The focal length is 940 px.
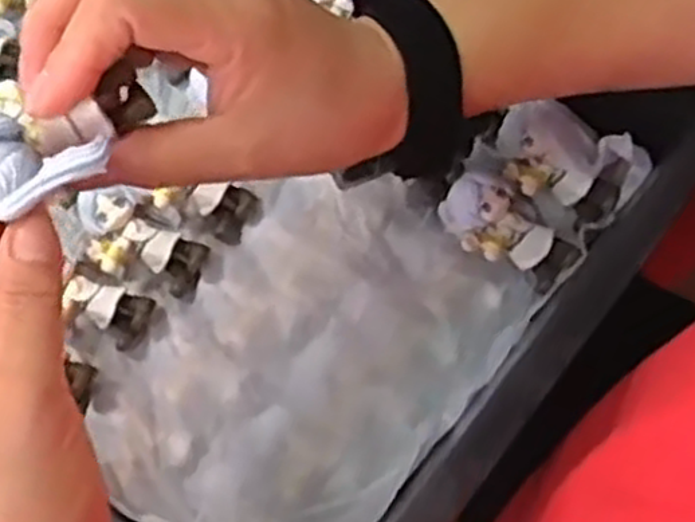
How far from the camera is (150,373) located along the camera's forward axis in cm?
41.5

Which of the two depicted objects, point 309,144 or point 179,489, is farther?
point 179,489

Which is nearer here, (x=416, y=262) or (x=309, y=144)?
(x=309, y=144)

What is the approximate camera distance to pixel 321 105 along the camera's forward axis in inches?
11.68

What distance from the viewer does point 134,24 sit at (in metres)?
0.258

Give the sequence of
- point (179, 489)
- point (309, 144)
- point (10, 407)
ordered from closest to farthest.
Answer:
1. point (10, 407)
2. point (309, 144)
3. point (179, 489)

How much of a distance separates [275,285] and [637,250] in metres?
0.158

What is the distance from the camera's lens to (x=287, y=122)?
29.2 cm

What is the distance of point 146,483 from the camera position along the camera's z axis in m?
0.396

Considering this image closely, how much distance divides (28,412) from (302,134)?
0.390 feet

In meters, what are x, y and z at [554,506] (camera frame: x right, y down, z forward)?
(0.077, 0.091, 0.352)

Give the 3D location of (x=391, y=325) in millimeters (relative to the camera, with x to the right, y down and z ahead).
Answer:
(19, 29, 421)

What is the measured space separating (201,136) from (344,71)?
0.051 metres

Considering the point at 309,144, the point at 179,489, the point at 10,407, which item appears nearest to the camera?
the point at 10,407

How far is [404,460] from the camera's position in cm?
40.0

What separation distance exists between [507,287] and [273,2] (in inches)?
7.84

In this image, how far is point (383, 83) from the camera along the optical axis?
12.46 inches

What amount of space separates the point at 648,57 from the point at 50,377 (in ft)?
0.809

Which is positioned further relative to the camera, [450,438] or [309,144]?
[450,438]

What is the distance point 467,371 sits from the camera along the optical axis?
0.422 m

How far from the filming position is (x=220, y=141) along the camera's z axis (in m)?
0.290

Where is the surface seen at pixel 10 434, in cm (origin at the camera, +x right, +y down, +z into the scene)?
(-8.7, 4.5, 24.0)
